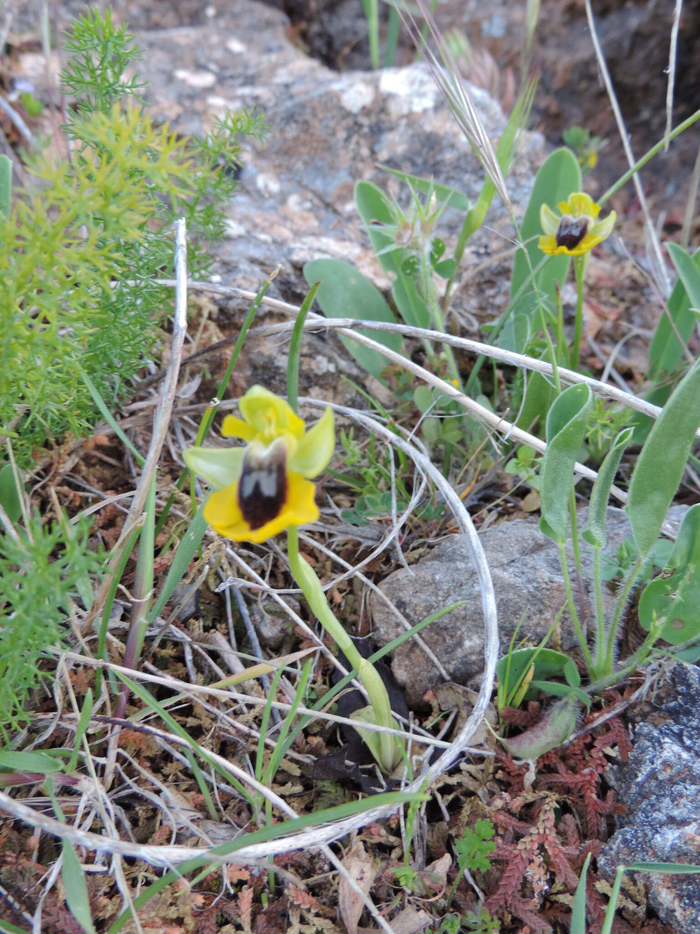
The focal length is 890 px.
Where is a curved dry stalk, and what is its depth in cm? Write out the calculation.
Location: (408, 331)
Edges: (161, 284), (697, 433)
Span in the image = sqrt((697 - 161)^2 + (433 - 284)^2) = 556 px
True span: about 10.7 cm
Depth = focal length * true span / span in the image = 890 * 10.7 / 556 = 17.1 cm
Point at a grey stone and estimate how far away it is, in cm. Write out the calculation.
Location: (512, 588)
Edges: (378, 645), (681, 510)
Span in the image = sqrt((681 - 378)^2 + (645 - 510)^2) = 332 px
True span: about 6.2 cm
Depth = focal length * true span / span in the image = 890 * 6.2 / 332 = 16.6 cm
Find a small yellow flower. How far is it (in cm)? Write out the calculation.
Location: (263, 468)
Edges: (226, 537), (295, 414)
Span in the image = sqrt((295 - 226)^2 + (537 - 414)^2) = 141 px
True span: about 1.9 cm
Depth = focal length * true span / span in the image = 890 * 1.9 / 141 = 12.0 cm
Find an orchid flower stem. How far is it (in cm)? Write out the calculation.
Location: (344, 646)
Edges: (286, 533), (393, 767)
Span in the image = sqrt((393 - 286)^2 + (767 - 533)^2) = 257 px
True span: about 3.9 cm
Depth = focal length * true span / span in the image = 890 * 3.9 / 257 = 13.5 cm
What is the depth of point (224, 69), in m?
0.276
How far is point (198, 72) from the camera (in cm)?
26.9
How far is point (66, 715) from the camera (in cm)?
14.3
